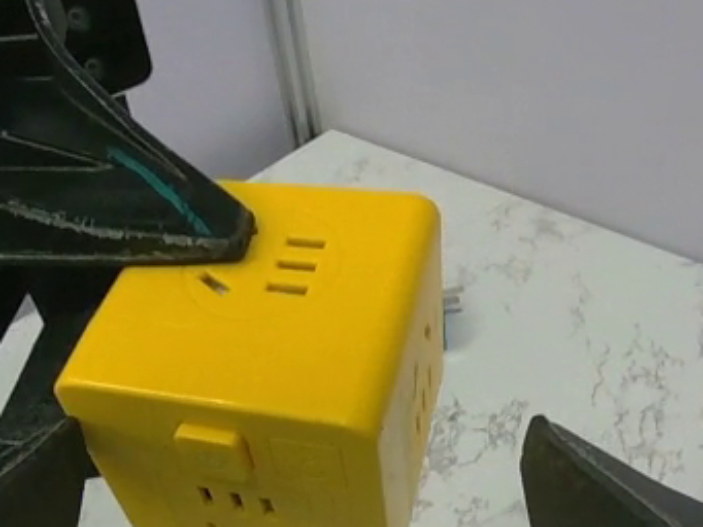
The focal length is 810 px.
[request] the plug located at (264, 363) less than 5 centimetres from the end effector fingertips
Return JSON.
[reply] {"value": true}
